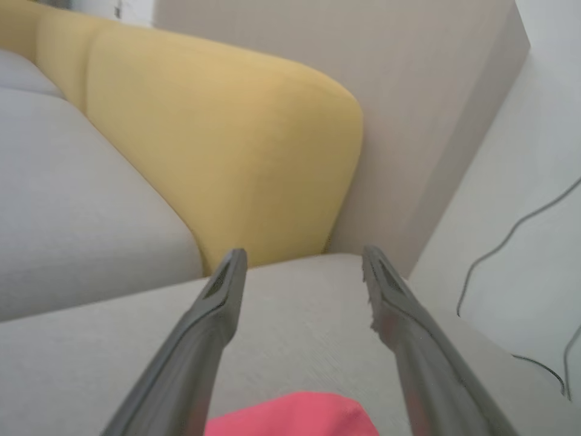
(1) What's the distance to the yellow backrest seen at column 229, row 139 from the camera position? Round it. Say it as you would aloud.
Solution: fifty-five centimetres
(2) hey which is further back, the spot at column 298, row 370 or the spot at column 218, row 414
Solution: the spot at column 298, row 370
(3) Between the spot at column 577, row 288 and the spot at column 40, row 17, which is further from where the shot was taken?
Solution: the spot at column 40, row 17
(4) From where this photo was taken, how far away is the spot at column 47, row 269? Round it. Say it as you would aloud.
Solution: thirty-nine centimetres
